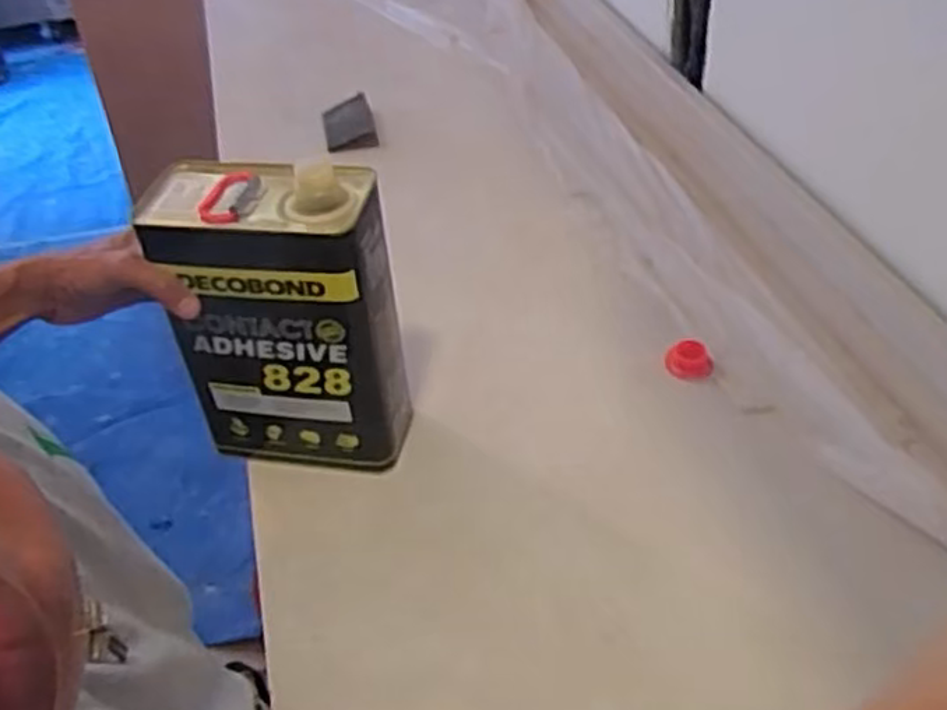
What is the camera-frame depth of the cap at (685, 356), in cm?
84.2
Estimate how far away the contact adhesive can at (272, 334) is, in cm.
73.7
